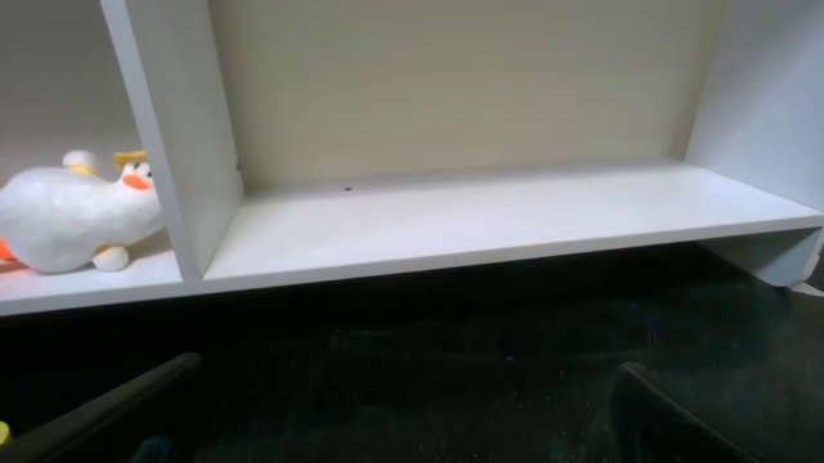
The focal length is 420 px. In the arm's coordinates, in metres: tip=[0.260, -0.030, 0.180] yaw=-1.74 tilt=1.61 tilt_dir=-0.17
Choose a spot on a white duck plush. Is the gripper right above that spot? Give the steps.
White duck plush: at (71, 220)
Spot straight below the gripper: below the picture
Error right in the picture ≈ -0.236 m
Error up in the picture ≈ 0.180 m
Picture right, in the arm's axes = (cos(yaw), sin(yaw)) = (cos(-1.74), sin(-1.74)) = (-0.168, -0.986)
Picture up, in the arm's axes = (-sin(yaw), cos(yaw)) = (0.986, -0.168)
Move = error right · picture right + error up · picture up = -0.236 · (-0.168, -0.986) + 0.180 · (0.986, -0.168) = (0.217, 0.202) m
Goal = tip + move = (0.260, -0.030) + (0.217, 0.202) = (0.477, 0.172) m
Distance to move = √(0.217² + 0.202²) = 0.296 m
Lined up (within 0.02 m)? 0.296 ≥ 0.02, so no
